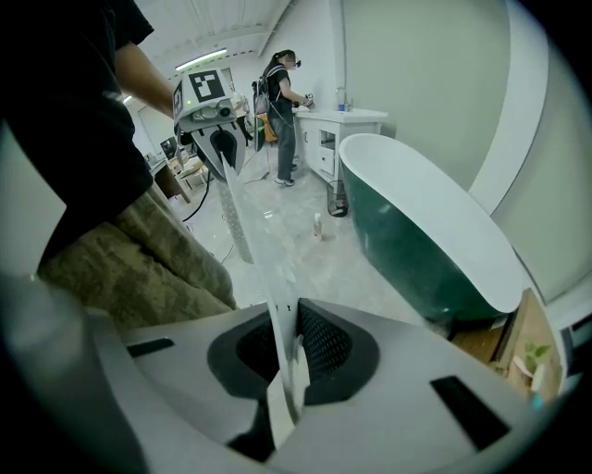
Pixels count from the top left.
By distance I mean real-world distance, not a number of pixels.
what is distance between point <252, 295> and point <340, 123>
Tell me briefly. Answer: I'd say 1.40 m.
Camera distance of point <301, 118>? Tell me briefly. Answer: Point <301, 118> sits about 1.33 m away.
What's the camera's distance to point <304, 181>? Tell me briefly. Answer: Somewhere near 1.77 m.
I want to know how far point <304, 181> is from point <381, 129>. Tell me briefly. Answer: About 1.08 m.
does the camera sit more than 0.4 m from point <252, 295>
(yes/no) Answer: Yes
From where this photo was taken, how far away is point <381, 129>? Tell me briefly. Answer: Around 1.12 m.
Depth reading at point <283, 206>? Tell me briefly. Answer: I'd estimate 1.49 m.
